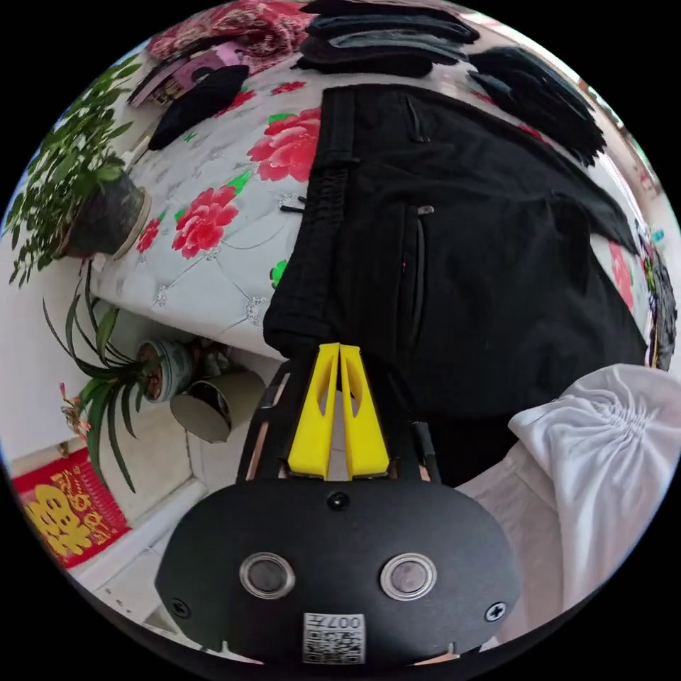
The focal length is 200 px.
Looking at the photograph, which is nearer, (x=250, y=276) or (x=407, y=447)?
(x=407, y=447)

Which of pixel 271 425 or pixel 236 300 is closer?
pixel 271 425

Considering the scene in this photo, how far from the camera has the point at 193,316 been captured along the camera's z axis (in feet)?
0.78

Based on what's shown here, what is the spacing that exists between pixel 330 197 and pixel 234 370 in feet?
3.57

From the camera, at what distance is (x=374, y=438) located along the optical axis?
69mm

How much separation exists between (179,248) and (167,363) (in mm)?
632

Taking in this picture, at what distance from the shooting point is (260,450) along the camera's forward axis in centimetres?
6.3

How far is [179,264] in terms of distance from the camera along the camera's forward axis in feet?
0.76

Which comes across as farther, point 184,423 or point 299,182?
point 184,423

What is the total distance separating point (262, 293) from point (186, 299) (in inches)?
5.30

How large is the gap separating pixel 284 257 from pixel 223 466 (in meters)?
1.56

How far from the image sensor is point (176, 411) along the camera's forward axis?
27.58 inches

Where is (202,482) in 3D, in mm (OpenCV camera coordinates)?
(-1172, 1142, 1180)

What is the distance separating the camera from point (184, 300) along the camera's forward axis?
0.23 metres

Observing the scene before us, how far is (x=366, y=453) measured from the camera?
2.52 inches

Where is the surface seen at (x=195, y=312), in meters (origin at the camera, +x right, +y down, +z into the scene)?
(-0.209, -0.047, 0.236)

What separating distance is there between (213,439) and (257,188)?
36.64 inches

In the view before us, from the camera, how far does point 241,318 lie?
0.743 ft

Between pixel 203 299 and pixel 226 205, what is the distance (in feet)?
0.48

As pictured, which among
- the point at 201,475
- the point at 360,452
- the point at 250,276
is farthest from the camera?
the point at 201,475

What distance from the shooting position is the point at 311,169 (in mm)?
210

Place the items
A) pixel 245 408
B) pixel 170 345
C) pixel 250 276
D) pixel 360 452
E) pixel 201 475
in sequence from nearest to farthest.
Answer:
pixel 360 452 < pixel 250 276 < pixel 170 345 < pixel 245 408 < pixel 201 475

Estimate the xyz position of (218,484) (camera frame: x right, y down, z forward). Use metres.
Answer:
(-0.973, 1.090, 1.147)
